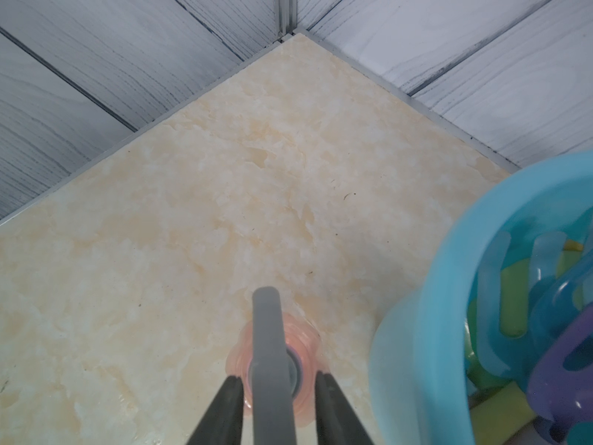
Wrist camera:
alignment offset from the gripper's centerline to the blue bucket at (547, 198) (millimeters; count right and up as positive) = [126, 50]
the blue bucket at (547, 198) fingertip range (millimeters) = 145
